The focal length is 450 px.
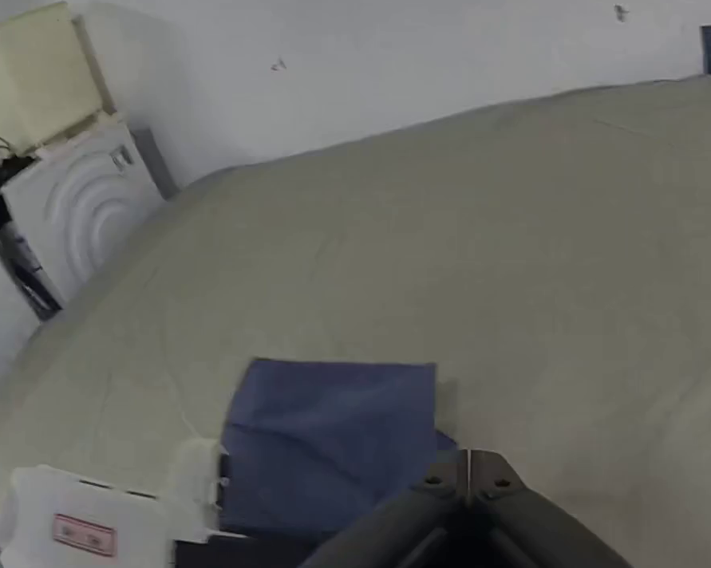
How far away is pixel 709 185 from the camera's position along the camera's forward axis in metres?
0.448

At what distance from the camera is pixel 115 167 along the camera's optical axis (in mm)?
1385

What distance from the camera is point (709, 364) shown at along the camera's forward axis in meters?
0.280

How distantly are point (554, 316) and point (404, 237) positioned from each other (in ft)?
0.918

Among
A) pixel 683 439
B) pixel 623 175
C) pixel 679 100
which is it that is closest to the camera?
pixel 683 439

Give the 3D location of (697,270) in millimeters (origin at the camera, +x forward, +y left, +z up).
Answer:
(356, -333, 10)

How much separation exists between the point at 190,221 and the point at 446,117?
0.713 metres

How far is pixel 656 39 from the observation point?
86.3 cm

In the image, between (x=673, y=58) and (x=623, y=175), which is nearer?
(x=623, y=175)

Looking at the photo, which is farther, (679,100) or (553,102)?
(553,102)

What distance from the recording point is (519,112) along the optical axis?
96.3cm

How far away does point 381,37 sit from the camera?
3.678ft

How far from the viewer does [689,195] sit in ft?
1.472

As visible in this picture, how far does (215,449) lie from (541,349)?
28.0 cm

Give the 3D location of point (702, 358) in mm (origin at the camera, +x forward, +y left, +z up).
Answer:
(288, -275, -66)

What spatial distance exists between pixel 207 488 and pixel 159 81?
157.9 centimetres

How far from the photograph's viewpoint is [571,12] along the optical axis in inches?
35.87

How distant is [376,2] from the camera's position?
1067mm

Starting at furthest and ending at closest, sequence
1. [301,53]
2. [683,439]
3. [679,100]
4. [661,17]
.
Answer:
[301,53]
[661,17]
[679,100]
[683,439]

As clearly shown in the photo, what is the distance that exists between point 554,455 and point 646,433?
71 mm

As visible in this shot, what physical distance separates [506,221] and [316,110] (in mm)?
929

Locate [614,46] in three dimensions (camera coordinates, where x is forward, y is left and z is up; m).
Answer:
(0.920, -0.633, 0.619)
